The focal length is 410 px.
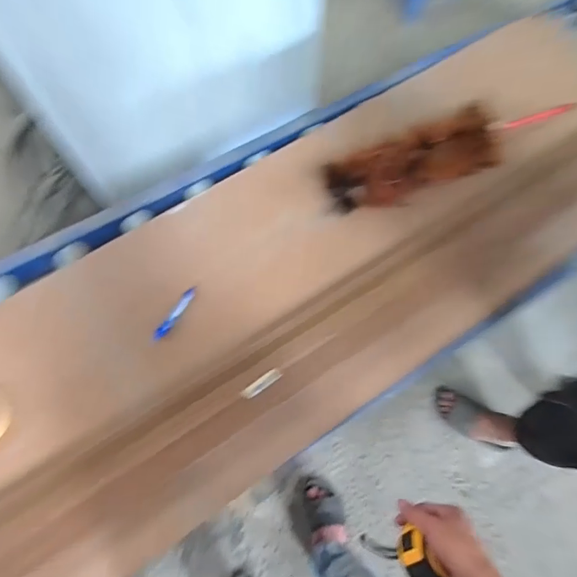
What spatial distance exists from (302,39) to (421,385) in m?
1.166

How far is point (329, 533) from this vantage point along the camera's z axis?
1.116 m

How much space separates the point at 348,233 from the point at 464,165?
0.973 ft

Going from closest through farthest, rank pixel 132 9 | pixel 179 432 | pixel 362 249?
pixel 179 432, pixel 362 249, pixel 132 9

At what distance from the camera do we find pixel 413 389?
1.318m

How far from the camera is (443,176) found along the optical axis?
35.71 inches

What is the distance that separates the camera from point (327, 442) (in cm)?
129.2

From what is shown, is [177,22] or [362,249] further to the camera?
[177,22]

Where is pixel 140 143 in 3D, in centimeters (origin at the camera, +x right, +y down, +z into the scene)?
(-45.8, -45.0, 127.0)

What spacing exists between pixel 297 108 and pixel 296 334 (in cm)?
99.1

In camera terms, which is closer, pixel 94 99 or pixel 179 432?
pixel 179 432

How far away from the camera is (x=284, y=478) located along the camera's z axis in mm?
1255

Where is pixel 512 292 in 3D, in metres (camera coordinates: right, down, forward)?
(0.480, 0.008, 0.877)

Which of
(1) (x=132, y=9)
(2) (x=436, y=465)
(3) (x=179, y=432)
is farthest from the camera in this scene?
(2) (x=436, y=465)

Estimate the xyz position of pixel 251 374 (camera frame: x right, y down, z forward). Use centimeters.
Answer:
(-7.0, 16.2, 76.7)

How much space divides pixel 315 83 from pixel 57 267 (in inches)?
41.38

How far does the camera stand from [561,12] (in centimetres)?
128.2

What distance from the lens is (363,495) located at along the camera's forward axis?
124.3cm

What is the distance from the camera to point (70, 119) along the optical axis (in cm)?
109.1

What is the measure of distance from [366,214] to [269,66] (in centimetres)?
71.5

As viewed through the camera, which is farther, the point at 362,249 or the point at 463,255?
the point at 362,249

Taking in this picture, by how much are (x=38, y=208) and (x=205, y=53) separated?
756 millimetres

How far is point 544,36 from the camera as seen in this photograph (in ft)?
3.985
